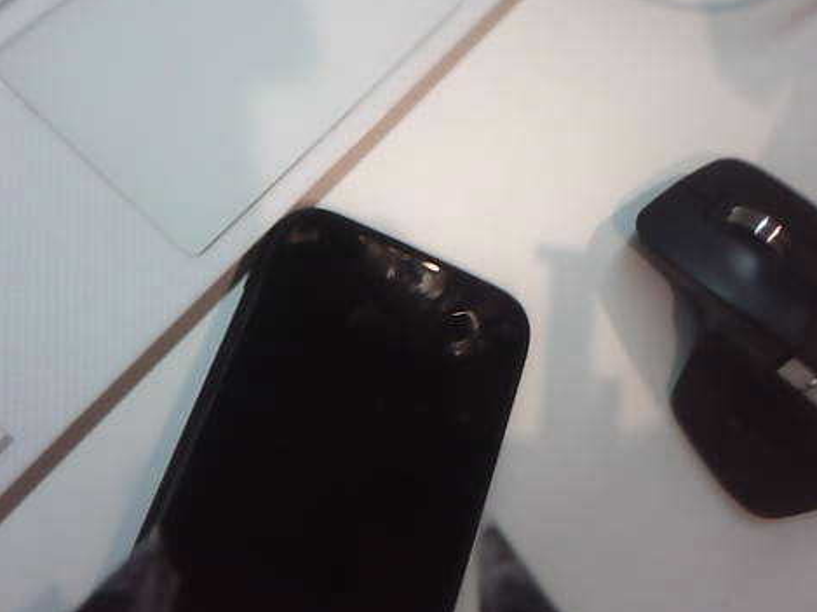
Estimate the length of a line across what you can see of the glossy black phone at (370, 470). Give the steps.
True size ≈ 8.1 cm
Opposite edges: (191, 418), (482, 503)
Size in the image = sqrt((482 - 191)^2 + (503 - 418)^2) = 303 px
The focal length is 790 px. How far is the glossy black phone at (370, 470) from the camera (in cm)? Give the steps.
Distance = focal length * true size / size in the image = 790 * 8.1 / 303 = 21.1 cm
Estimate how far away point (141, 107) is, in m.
0.20
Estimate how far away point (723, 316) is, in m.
0.23
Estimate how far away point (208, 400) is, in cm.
19.8
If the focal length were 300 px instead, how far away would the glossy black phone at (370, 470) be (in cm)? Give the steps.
Distance = focal length * true size / size in the image = 300 * 8.1 / 303 = 8.0 cm
